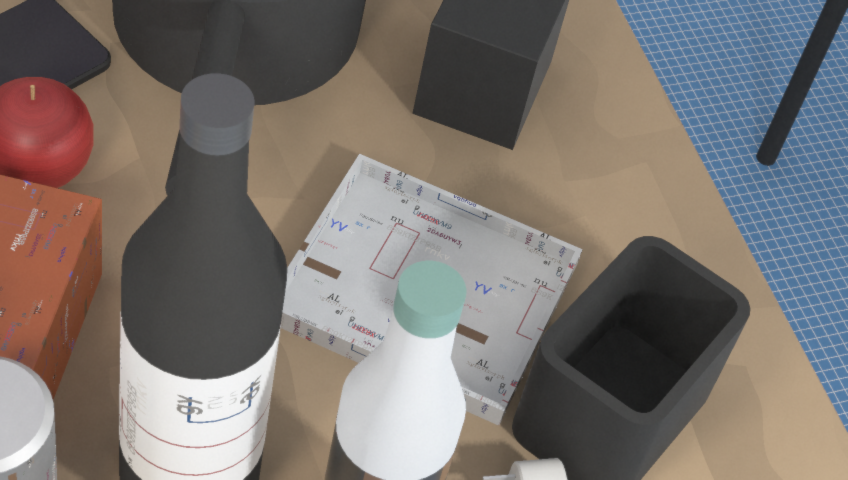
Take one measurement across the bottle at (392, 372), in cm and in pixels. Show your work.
True size ≈ 5.0 cm
Edge pixels: (356, 365), (460, 386)
Apparent size = √((460 − 356)² + (386 − 365)²) = 106 px
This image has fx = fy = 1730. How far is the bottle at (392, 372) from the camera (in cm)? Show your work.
Distance from the camera = focal length × true size / apparent size = 1730 × 5.0 / 106 = 81.6 cm
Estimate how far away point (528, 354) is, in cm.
100.3
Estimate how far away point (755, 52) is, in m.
2.53
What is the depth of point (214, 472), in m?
0.87
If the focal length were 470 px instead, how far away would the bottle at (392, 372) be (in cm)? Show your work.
Distance from the camera = focal length × true size / apparent size = 470 × 5.0 / 106 = 22.2 cm
